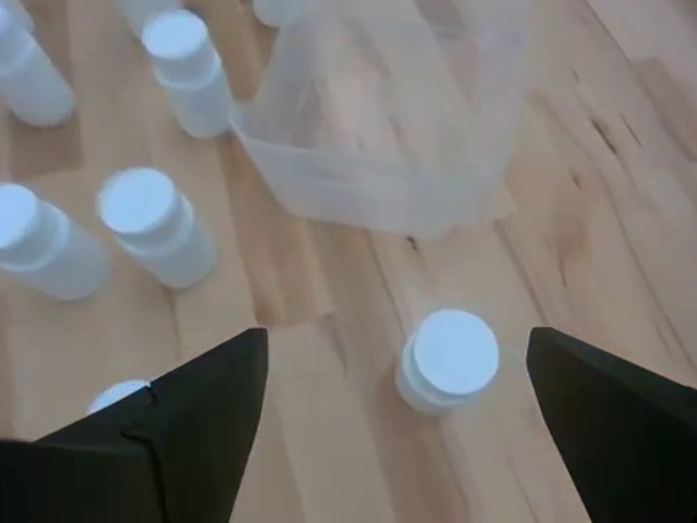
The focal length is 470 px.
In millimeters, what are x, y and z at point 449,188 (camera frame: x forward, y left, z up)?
(236, -51, 37)

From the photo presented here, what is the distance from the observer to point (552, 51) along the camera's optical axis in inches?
13.69

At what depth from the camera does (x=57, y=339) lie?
26.8 centimetres

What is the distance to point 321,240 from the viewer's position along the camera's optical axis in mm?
290

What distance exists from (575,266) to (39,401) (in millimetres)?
314

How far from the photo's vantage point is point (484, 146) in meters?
0.316

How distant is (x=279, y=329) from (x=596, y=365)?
0.676 ft

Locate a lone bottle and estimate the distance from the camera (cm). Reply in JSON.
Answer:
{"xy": [449, 358], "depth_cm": 19.2}

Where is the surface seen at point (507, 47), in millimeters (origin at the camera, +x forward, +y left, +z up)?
(350, -119, 160)

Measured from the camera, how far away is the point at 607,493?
7.7 centimetres

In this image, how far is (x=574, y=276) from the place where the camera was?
0.279 metres

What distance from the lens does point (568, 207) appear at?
0.296 meters

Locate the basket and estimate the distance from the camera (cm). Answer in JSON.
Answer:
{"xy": [382, 131], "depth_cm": 32.1}

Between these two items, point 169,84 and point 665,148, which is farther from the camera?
point 665,148

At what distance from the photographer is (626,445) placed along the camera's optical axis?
72mm

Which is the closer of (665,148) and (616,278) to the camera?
(616,278)

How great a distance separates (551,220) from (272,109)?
0.200 meters

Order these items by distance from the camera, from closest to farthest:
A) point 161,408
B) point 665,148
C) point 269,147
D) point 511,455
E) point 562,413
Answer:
point 161,408 → point 562,413 → point 269,147 → point 511,455 → point 665,148

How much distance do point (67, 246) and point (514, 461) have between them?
0.256 metres
